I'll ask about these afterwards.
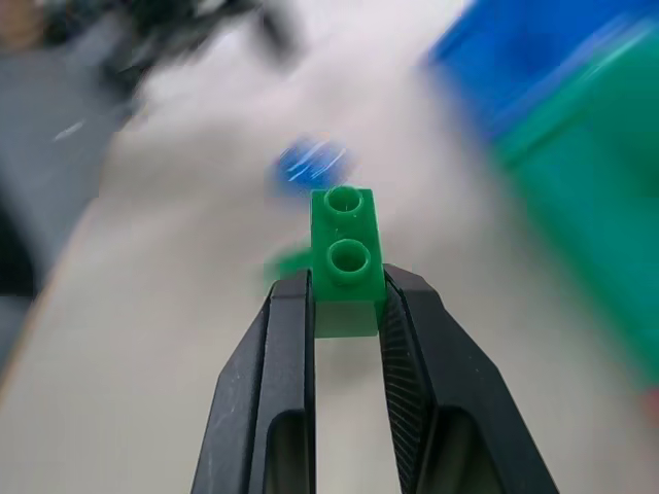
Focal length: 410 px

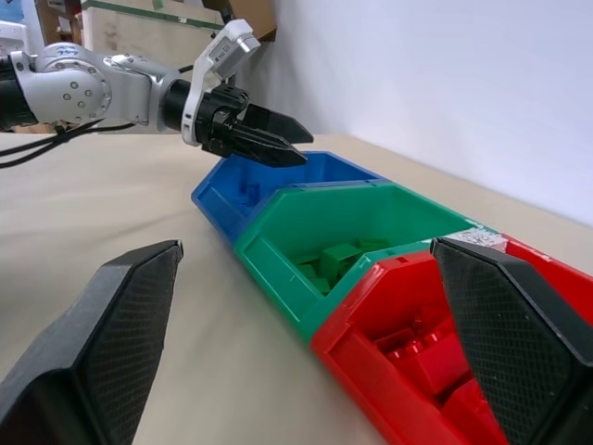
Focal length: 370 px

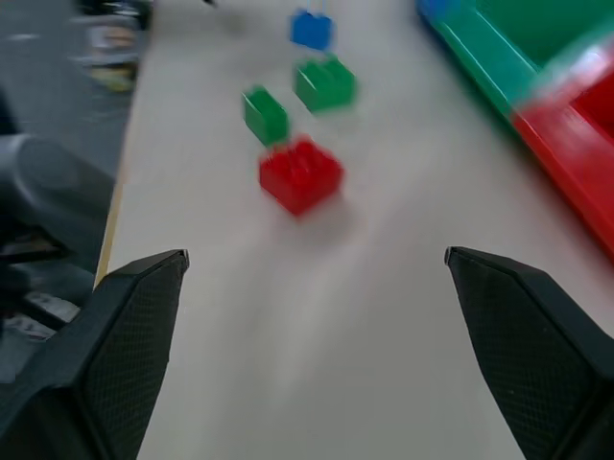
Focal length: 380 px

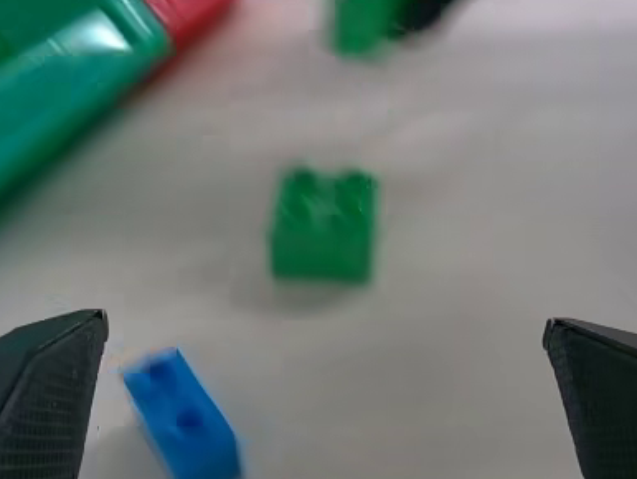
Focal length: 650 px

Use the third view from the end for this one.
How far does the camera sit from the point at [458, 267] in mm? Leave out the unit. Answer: 90
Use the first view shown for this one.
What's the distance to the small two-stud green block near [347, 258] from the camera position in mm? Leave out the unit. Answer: 93
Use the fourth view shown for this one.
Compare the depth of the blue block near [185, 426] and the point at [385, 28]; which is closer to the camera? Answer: blue block near [185, 426]
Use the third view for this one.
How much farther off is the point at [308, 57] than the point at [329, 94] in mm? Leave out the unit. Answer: 59
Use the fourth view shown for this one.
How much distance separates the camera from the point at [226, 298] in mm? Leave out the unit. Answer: 200
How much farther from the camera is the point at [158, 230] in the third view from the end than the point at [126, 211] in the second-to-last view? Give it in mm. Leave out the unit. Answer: 186
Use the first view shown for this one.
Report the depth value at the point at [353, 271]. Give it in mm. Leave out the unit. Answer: 87
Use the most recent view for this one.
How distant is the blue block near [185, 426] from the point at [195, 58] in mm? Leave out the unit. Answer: 220
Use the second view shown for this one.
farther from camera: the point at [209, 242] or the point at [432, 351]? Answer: point at [209, 242]
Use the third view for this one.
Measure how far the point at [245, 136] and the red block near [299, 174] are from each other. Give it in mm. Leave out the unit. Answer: 77
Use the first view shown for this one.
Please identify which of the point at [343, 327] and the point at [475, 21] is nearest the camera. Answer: point at [343, 327]
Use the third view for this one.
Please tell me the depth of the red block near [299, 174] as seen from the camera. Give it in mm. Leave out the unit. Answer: 186
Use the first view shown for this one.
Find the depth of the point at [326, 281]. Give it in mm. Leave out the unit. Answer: 89
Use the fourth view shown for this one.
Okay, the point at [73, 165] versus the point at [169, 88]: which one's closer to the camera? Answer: point at [73, 165]
